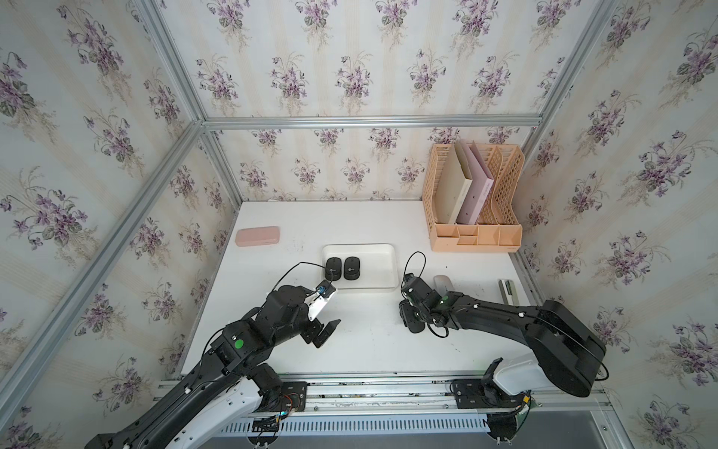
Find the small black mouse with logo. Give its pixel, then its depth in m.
(334, 268), 0.979 m
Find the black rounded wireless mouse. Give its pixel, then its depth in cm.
(351, 267), 97.0 cm
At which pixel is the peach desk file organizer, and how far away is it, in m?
(497, 228), 1.024 m
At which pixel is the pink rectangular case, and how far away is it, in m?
(262, 235), 1.079 m
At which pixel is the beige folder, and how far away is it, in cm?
(453, 178), 102.5 cm
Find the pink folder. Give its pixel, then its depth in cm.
(482, 180), 89.4 cm
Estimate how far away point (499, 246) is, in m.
1.025
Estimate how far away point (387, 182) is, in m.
1.211
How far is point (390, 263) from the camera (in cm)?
102.1
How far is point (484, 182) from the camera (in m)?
0.886
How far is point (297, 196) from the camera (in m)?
1.249
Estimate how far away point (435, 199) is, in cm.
123.4
